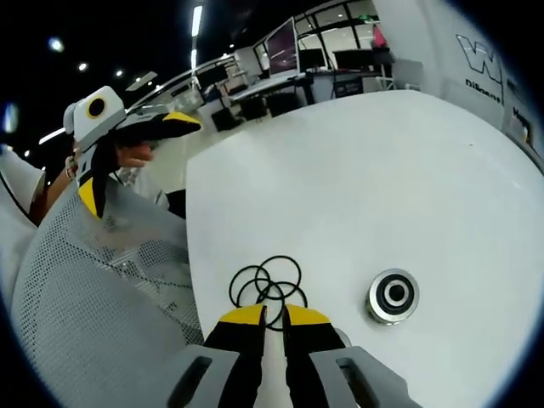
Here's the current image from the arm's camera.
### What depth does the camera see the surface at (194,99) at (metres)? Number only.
3.840

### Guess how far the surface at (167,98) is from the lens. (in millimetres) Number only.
3545

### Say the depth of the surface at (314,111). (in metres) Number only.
0.456

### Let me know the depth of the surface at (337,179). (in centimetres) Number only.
22.3

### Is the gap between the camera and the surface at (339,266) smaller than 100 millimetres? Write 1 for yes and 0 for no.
0

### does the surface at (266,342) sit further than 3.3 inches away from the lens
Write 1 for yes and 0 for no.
1

